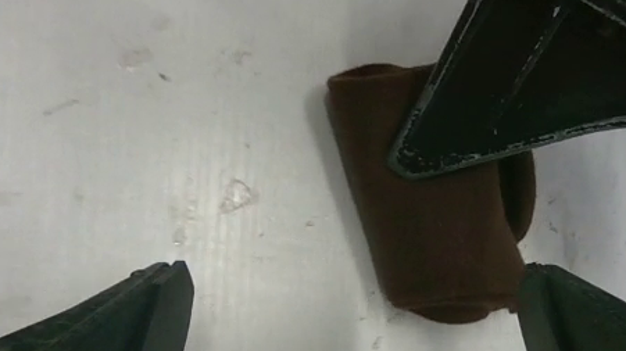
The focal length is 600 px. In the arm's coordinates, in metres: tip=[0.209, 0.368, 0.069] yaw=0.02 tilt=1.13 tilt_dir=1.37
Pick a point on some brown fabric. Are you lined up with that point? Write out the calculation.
Brown fabric: pixel (444, 225)
Going straight down, the gripper lands at: (270, 292)
Error right in the picture ≈ 0.053 m
Error up in the picture ≈ 0.023 m
Picture right, in the arm's axes = (cos(yaw), sin(yaw)) = (cos(0.02), sin(0.02)) = (1.000, 0.020)
Picture up, in the arm's axes = (-sin(yaw), cos(yaw)) = (-0.020, 1.000)
Move = error right × picture right + error up × picture up = 0.053 × (1.000, 0.020) + 0.023 × (-0.020, 1.000) = (0.053, 0.024) m
New position = tip + move = (0.209, 0.368) + (0.053, 0.024) = (0.262, 0.392) m
Length of the move = √(0.053² + 0.024²) = 0.058 m
Lined up (within 0.02 m)? 0.058 ≥ 0.02, so no
